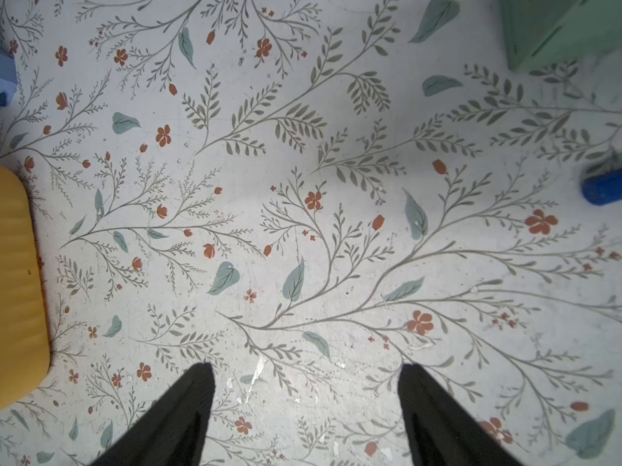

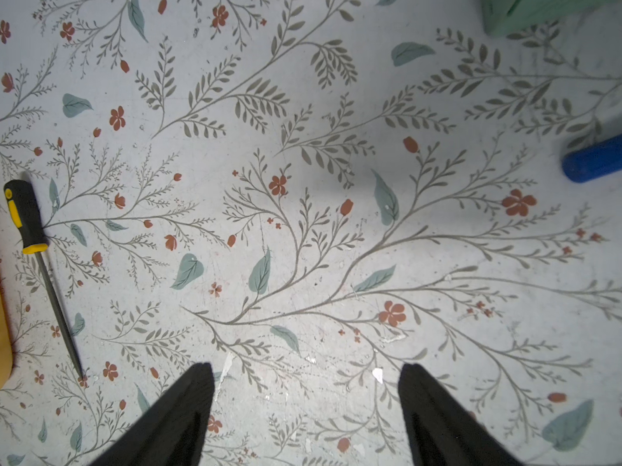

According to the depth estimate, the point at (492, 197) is 5.9 in from the camera.
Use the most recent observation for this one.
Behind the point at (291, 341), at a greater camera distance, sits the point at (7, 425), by 3.6 in.
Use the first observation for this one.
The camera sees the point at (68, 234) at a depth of 10.5 in.
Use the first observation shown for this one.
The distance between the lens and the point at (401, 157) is 7.0 in.
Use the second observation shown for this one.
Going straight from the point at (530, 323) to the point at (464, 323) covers 1.3 in.
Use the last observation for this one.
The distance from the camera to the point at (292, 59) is 6.7 in.
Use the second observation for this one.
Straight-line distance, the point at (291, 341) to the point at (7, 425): 13.6 in.
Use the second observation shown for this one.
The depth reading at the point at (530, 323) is 5.9 in.
